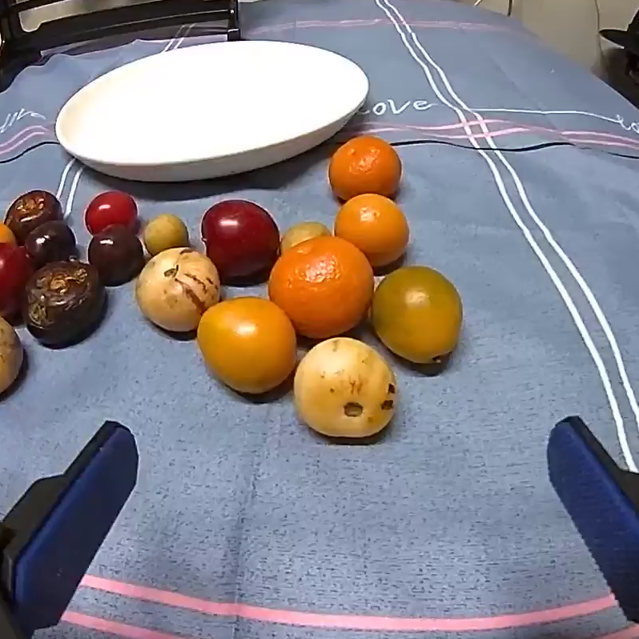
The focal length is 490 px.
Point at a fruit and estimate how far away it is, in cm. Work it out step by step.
Location: (247, 340)
Edges: (246, 297), (246, 392)
Apparent span = 392 - 297 = 95 px
Physical span ≈ 3.7 cm
Distance = focal length * physical span / apparent span = 490 * 3.7 / 95 = 19.1 cm
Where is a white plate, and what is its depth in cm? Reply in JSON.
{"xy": [211, 109], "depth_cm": 39.7}
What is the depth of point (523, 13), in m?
1.167
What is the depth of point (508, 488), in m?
0.161
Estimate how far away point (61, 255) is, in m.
0.241
